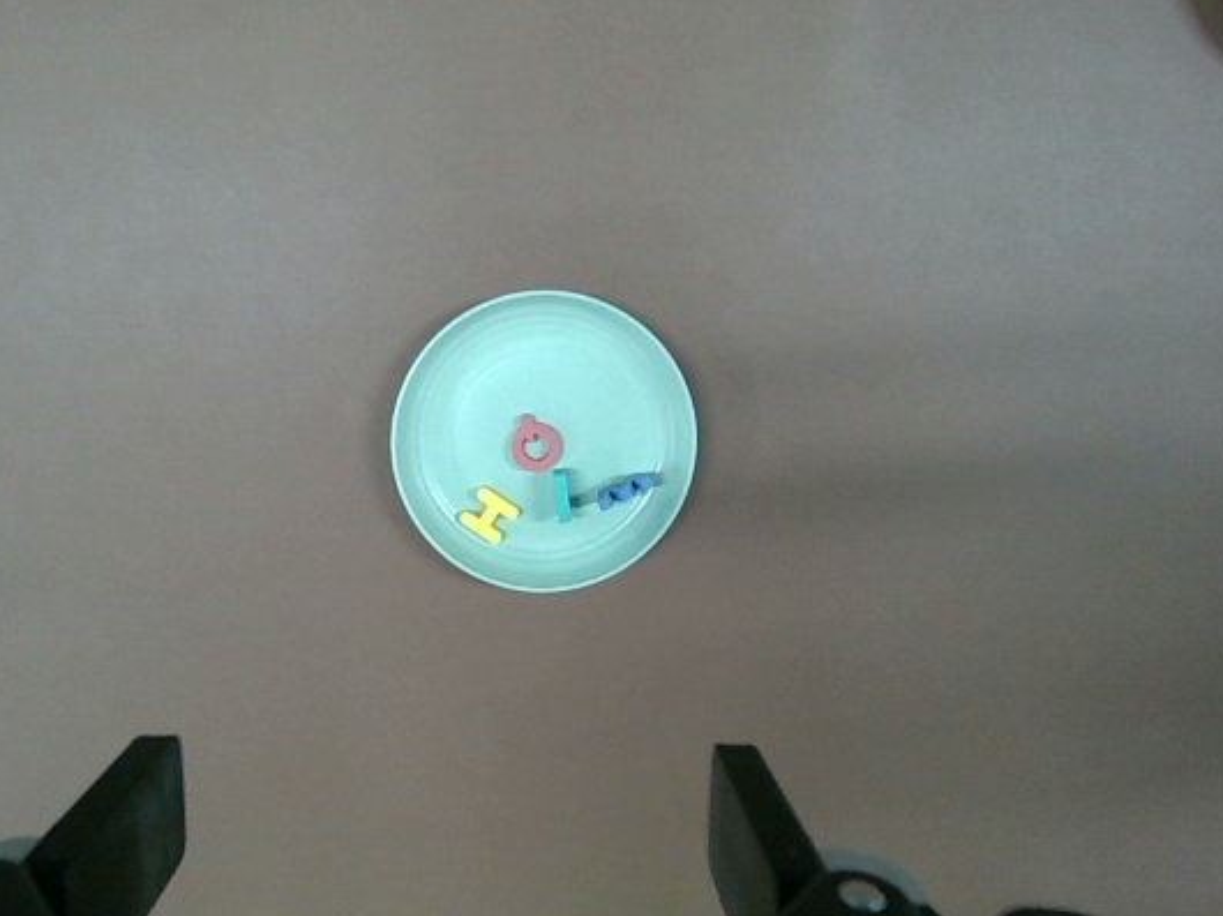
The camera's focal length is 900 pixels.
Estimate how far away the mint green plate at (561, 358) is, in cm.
59.0
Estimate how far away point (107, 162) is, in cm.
57.3
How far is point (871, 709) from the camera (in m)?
0.650
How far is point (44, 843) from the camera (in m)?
0.117
